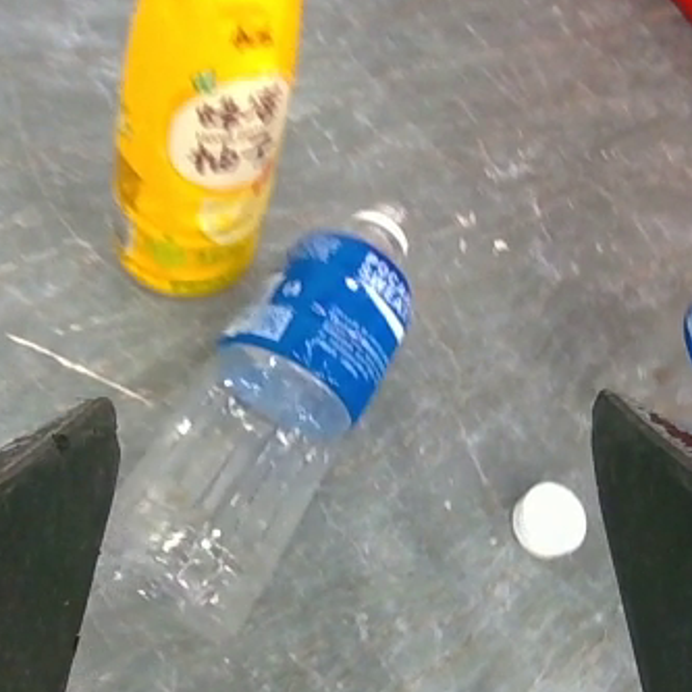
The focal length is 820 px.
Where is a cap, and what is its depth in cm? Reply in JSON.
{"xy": [549, 520], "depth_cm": 36.4}
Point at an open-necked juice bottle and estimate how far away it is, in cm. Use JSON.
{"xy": [213, 44], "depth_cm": 26.0}
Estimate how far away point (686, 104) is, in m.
0.567
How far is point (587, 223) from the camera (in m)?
0.481
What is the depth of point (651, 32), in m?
0.599
